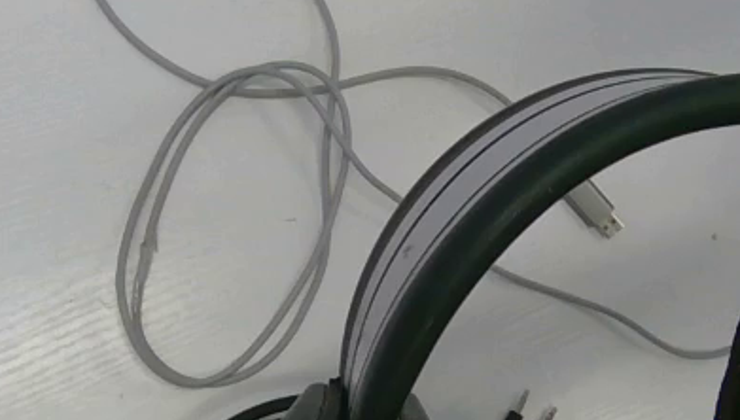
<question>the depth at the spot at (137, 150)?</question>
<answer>approximately 0.413 metres</answer>
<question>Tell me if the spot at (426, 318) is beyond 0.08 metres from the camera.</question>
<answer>yes</answer>
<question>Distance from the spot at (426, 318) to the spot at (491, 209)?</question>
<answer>approximately 0.019 metres</answer>
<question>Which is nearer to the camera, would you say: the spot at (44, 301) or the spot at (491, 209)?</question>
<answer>the spot at (491, 209)</answer>
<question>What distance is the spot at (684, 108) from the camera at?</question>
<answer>approximately 0.124 metres</answer>
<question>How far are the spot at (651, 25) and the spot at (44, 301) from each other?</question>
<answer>approximately 0.392 metres</answer>
